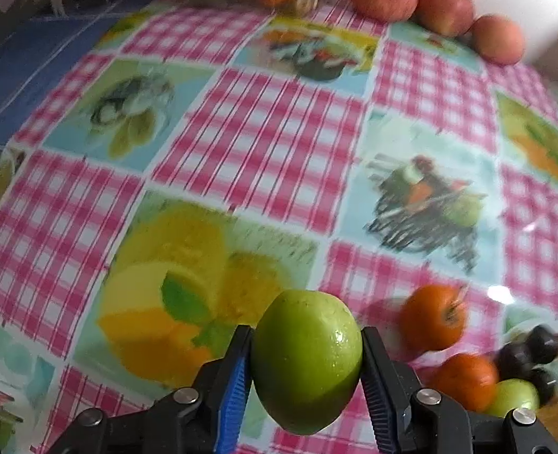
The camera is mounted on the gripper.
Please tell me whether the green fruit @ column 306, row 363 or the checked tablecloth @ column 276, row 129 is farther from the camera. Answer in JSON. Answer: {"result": "checked tablecloth"}
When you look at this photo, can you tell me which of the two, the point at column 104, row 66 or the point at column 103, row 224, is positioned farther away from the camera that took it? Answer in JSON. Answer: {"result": "point at column 104, row 66"}
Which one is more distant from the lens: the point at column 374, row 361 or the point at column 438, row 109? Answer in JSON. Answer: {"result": "point at column 438, row 109"}
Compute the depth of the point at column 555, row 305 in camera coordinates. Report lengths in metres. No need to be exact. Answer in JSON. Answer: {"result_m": 0.17}
